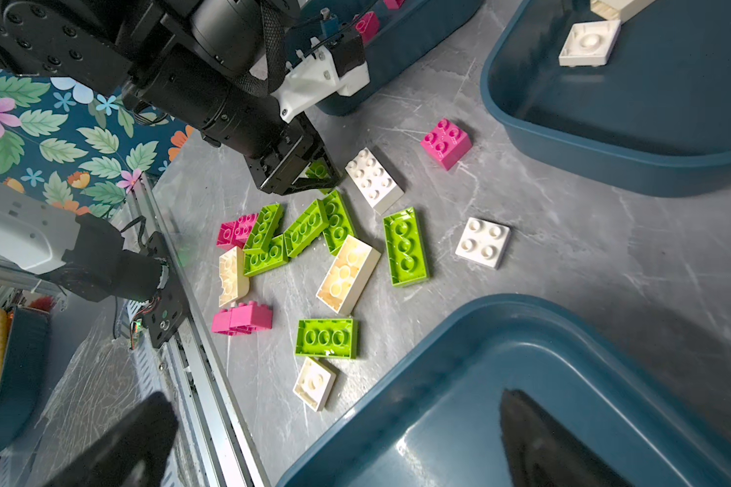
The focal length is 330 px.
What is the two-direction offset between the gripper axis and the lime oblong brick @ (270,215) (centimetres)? Left: 7.1 cm / down: 9.4 cm.
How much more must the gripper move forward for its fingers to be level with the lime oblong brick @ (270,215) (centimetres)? 30.8 cm.
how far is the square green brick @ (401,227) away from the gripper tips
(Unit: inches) 8.9 in.
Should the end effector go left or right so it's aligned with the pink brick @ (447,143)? Right.
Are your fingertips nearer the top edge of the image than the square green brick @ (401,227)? No.
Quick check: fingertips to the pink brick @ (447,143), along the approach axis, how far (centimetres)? 23.1 cm.
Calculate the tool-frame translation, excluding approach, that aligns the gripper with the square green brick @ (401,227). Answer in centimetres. Right: 6.9 cm / down: 5.7 cm.
